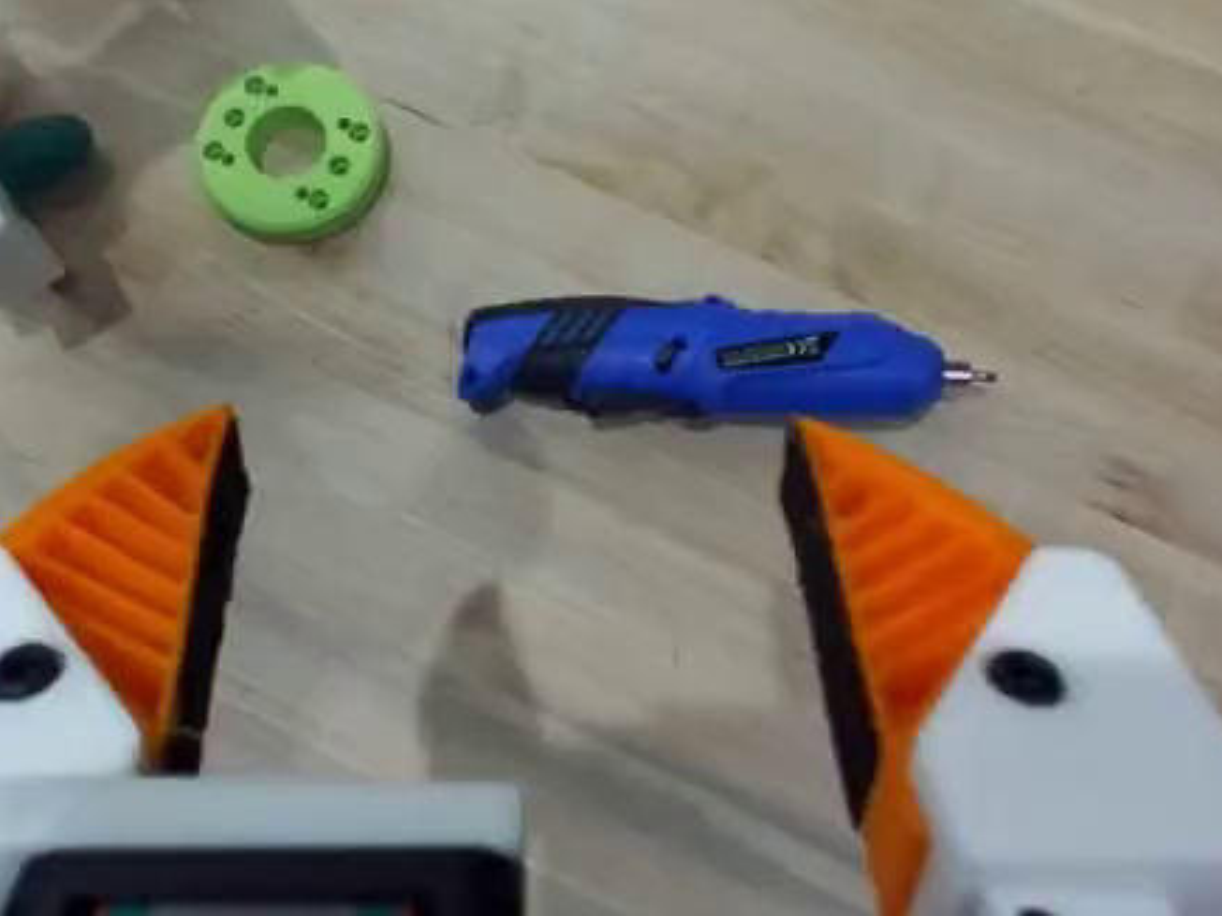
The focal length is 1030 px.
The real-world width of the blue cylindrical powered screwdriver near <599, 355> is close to 4.9 centimetres.
